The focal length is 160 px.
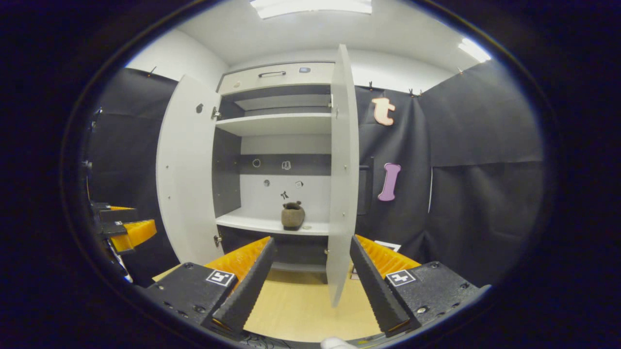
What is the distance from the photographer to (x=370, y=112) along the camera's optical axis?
1045 millimetres

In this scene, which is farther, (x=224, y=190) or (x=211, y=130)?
(x=224, y=190)

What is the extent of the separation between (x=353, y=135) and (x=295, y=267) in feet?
1.87

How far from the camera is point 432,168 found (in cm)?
90.6

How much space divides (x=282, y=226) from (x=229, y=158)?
0.44 metres

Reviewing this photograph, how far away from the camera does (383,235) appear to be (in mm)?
1023

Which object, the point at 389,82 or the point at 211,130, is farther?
the point at 389,82

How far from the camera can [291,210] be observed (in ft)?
1.76

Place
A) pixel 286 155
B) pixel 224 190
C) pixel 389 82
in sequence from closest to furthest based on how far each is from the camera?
pixel 224 190 < pixel 286 155 < pixel 389 82

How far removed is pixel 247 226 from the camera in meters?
0.52

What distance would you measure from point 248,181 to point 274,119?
439mm

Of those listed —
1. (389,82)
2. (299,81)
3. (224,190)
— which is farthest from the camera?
(389,82)

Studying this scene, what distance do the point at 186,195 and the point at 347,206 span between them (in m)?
0.47

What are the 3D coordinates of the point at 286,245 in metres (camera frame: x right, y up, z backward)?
(-0.122, -0.388, -0.718)

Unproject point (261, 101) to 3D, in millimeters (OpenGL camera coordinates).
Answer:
(-238, 415, -634)

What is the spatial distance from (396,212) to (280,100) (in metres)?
1.11

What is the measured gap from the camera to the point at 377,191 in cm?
103.8

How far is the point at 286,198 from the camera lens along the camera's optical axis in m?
0.79

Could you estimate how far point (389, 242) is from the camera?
3.322 ft

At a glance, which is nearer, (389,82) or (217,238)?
(217,238)

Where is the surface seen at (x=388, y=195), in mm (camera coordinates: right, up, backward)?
(565, -146, -1022)

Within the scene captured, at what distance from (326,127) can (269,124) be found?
0.24 meters

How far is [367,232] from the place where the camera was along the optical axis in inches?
41.00
